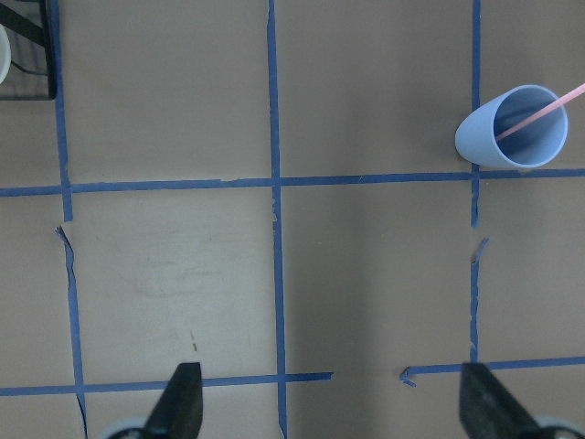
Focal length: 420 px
| gripper advance to level with the cup at (528, 148) | 12 inches |
| in-plane offset from the gripper's centerline to the cup at (528, 148) | right 9 inches and up 4 inches |
